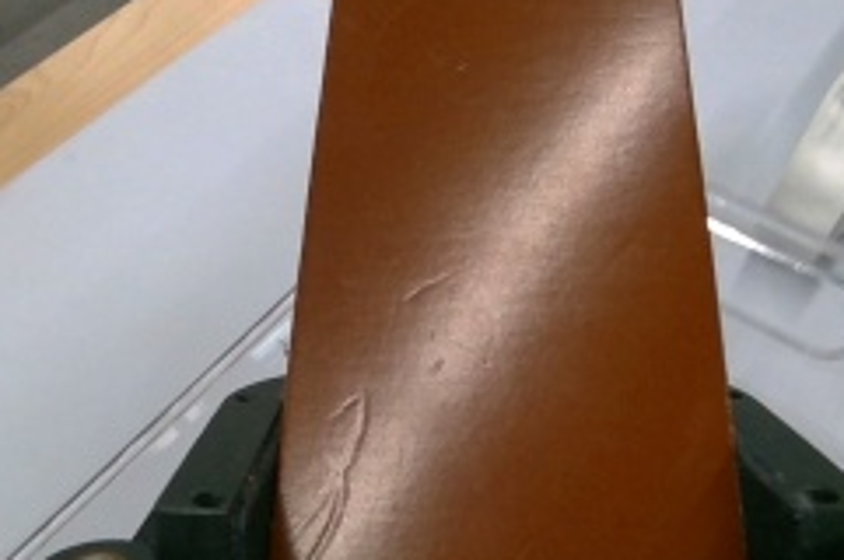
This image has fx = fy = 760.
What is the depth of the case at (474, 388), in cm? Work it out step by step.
True size: about 4.9 cm
Edge pixels: (288, 388), (726, 388)
Size in pixels = 726 - 288 = 438 px
Distance = focal length * true size / size in pixels = 760 * 4.9 / 438 = 8.5 cm
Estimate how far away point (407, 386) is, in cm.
8.5
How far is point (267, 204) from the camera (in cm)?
32.1
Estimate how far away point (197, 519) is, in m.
0.072
